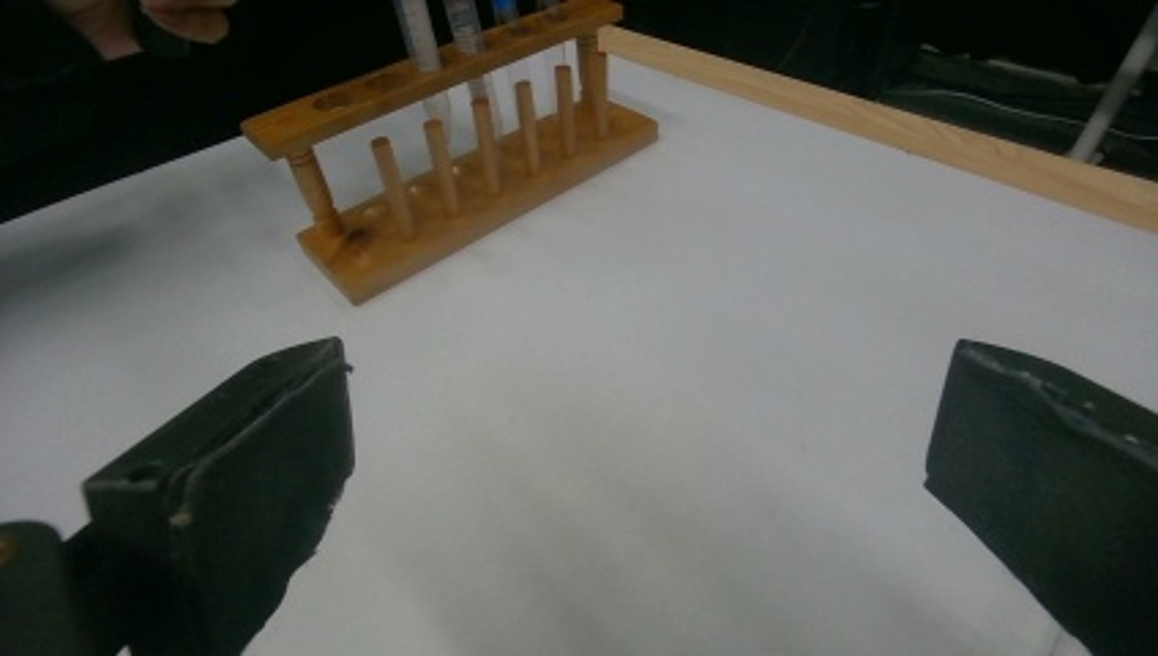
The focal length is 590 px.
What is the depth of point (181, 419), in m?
0.067
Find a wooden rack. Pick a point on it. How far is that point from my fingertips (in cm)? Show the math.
Where the fingertips would meet: pixel (624, 373), depth ≈ 11.2 cm
Wooden rack: pixel (372, 241), depth ≈ 33.4 cm
Ahead = object depth - fingertip depth = 33.4 - 11.2 = 22.2 cm
Right of the fingertips ≈ -12.4 cm
Down from the fingertips ≈ -5.8 cm
Straight-line distance = √(ahead² + right² + down²) = √(22.2² + (-12.4)² + (-5.8)²) = 26.1 cm
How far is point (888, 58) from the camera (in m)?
1.488
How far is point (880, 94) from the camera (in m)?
1.572
